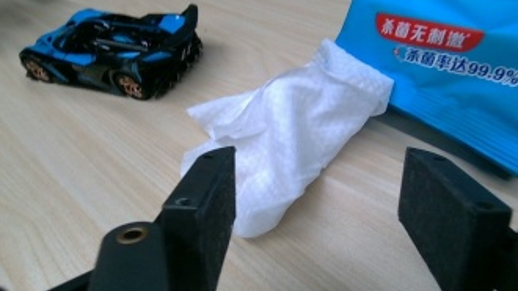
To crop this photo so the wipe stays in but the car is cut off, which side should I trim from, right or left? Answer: Left
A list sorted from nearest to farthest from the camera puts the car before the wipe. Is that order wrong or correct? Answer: Wrong
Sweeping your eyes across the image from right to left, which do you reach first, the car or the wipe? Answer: The wipe
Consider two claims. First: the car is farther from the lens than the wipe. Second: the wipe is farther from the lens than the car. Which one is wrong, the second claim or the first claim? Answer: The second claim
